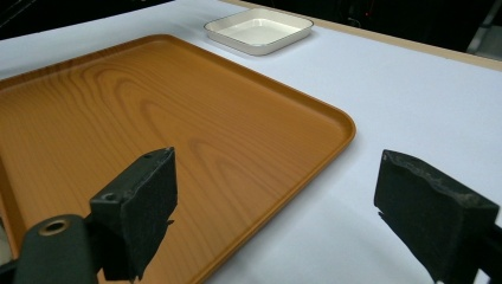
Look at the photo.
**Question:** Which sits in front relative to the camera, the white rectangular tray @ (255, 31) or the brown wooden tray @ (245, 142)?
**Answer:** The brown wooden tray.

